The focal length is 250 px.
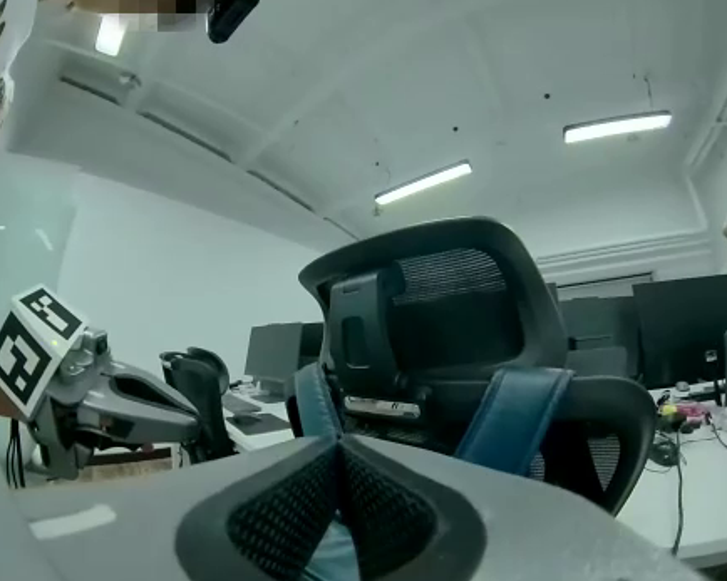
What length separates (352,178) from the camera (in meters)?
3.272

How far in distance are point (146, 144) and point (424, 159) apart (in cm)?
305.7

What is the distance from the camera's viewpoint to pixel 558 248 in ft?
8.973

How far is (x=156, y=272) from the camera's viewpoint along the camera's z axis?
71.86 inches

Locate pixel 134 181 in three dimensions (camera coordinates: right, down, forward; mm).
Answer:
(-2071, -1070, 1741)

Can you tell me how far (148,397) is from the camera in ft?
0.650

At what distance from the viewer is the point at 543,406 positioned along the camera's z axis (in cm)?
16.6

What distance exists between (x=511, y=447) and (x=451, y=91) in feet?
9.367

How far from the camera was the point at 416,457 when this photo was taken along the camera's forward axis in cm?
7.9

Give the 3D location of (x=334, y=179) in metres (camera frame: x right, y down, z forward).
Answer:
(-0.377, -1.501, 3.304)

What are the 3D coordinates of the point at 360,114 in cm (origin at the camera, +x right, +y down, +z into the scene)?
(0.3, -181.8, 237.7)

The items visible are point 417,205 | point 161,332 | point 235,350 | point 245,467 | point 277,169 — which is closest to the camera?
point 245,467

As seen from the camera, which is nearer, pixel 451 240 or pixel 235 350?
pixel 451 240

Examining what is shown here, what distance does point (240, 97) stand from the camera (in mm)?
1989

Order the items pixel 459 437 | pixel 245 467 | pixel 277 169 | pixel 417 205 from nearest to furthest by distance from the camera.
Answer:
1. pixel 245 467
2. pixel 459 437
3. pixel 277 169
4. pixel 417 205

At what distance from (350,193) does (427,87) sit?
176.8 centimetres

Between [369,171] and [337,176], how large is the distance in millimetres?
426

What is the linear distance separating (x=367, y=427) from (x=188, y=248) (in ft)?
8.485

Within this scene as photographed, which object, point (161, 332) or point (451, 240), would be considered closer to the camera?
point (451, 240)

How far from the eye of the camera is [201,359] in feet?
2.296

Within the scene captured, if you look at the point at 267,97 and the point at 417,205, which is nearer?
the point at 267,97

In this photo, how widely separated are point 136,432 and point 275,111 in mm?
2899

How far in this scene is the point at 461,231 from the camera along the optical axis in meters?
0.218
